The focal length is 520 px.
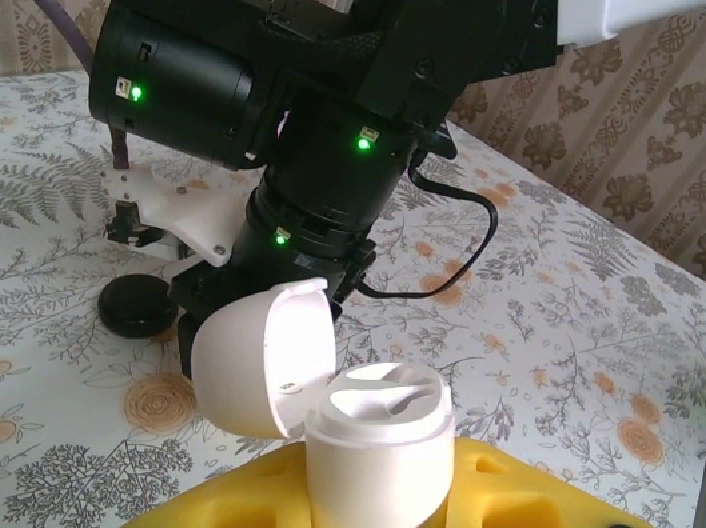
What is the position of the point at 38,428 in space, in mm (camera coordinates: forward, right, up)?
(278, -168, -88)

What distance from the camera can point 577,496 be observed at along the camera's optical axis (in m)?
0.068

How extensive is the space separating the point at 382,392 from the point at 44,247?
37.3cm

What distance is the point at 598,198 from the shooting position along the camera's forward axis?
0.749 m

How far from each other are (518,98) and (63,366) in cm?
69.6

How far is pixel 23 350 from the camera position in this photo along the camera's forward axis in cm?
31.0

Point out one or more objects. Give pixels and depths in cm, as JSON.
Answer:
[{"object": "charging case", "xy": [378, 474], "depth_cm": 6.3}]

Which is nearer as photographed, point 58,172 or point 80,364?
point 80,364

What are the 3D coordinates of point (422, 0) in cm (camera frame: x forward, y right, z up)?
(15.9, 2.1, 8.0)

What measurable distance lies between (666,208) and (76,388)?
28.57 inches

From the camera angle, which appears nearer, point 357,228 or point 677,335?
point 357,228

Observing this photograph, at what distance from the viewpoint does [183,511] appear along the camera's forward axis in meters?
0.064

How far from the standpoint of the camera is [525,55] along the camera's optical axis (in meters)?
0.181

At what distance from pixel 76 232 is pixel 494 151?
0.562m

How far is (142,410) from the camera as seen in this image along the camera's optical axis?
303mm

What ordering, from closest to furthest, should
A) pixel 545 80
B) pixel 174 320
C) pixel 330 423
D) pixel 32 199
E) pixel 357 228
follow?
pixel 330 423
pixel 357 228
pixel 174 320
pixel 32 199
pixel 545 80

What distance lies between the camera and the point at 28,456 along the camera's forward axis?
0.874 ft

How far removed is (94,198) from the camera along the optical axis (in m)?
0.428
